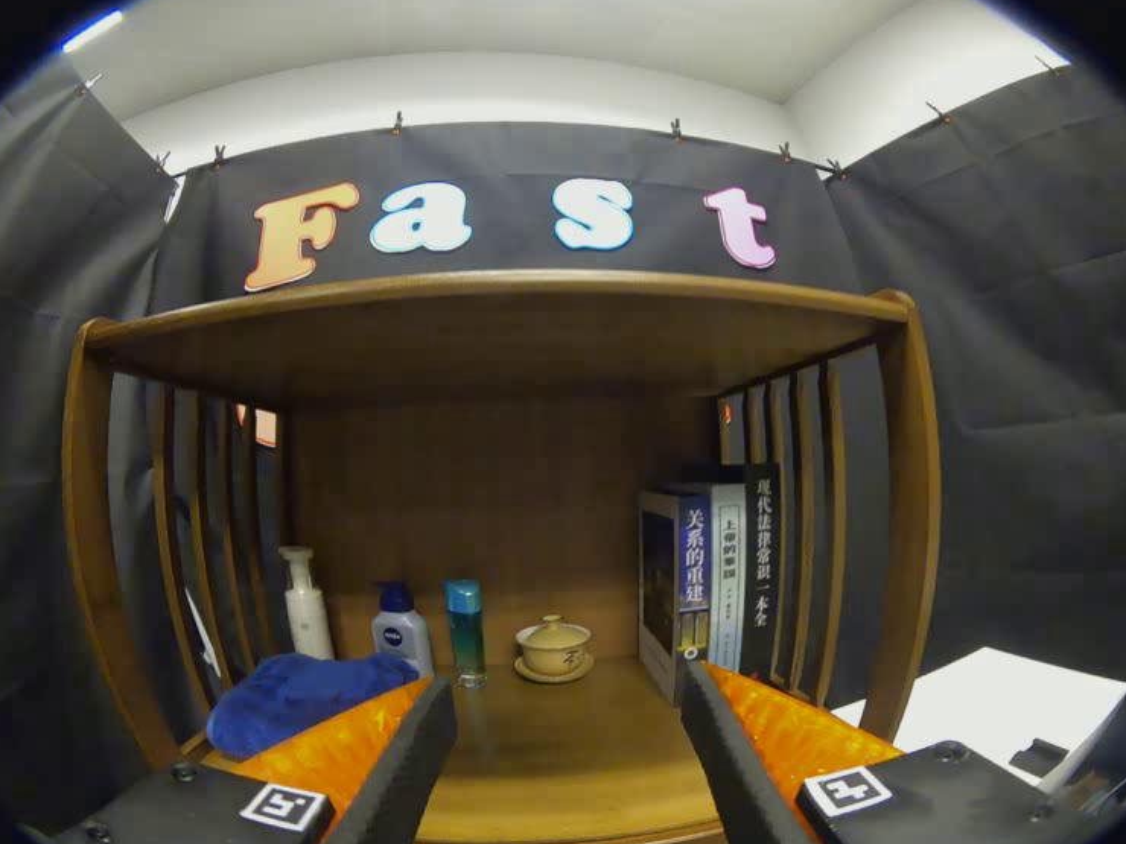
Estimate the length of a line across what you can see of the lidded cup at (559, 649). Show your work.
Physical size ≈ 8.5 cm
Edge pixels: (513, 649), (591, 649)
Apparent size = 591 − 513 = 78 px
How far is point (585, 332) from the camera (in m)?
0.309
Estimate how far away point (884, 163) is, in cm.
95.1
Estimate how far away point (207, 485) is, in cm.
37.1
